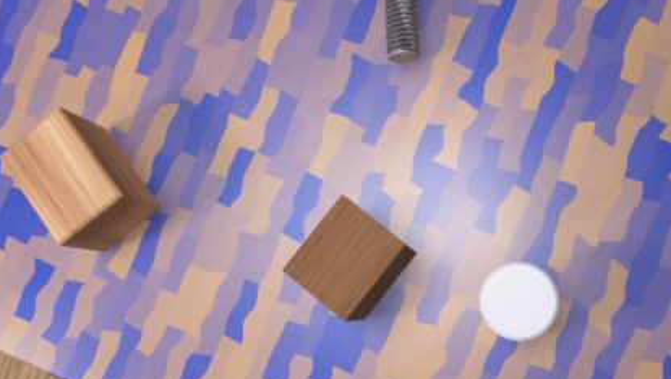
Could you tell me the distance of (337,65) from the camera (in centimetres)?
37.9

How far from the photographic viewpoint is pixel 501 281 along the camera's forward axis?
1.033 ft

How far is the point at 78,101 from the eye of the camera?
404 mm

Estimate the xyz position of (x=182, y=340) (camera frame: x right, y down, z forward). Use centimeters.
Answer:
(-7.5, 7.5, 37.3)

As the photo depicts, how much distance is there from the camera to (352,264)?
308 millimetres

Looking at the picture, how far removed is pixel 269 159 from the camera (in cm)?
37.9

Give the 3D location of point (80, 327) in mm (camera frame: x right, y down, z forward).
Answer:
(-127, 70, 385)

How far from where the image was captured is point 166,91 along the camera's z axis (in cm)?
39.5

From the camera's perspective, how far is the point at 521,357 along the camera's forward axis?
0.34m

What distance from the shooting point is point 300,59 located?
0.38m
